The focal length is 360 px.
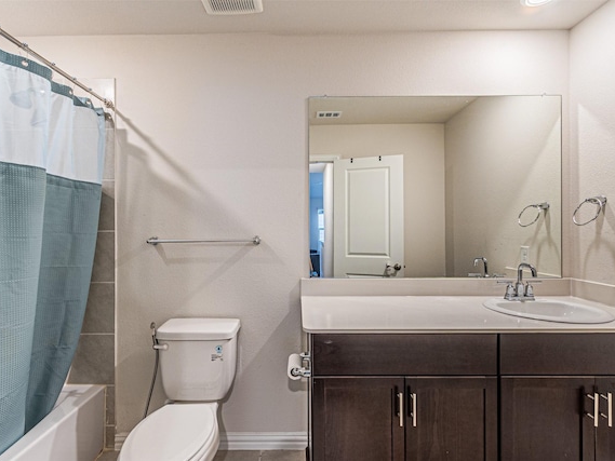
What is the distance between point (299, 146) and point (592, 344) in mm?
1578

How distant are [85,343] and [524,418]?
2.13 meters

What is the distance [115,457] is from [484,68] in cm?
293

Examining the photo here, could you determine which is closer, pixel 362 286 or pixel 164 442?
pixel 164 442

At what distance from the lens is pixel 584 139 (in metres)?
1.93

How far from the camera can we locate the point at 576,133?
6.51 ft

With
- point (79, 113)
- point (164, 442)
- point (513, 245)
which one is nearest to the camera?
point (164, 442)

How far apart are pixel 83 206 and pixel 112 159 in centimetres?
36

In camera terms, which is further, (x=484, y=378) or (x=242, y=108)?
(x=242, y=108)

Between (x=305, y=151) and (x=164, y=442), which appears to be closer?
(x=164, y=442)

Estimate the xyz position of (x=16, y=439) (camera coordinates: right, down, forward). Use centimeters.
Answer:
(-111, 80, 134)

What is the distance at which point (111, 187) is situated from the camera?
198 cm

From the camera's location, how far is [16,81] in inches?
51.1

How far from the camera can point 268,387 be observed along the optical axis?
202 centimetres

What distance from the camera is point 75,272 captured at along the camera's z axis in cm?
171

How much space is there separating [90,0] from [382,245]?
6.25 feet

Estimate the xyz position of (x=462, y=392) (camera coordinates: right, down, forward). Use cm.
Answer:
(60, 63, 141)

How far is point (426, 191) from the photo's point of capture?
204 cm

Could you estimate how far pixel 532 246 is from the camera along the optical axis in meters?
2.03

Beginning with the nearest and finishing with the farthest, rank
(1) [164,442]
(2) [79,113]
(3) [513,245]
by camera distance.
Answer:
(1) [164,442], (2) [79,113], (3) [513,245]

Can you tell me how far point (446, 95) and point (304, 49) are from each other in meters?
0.83

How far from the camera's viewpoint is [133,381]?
1.99 metres

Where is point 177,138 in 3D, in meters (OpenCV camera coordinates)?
(-0.73, -0.52, 2.00)
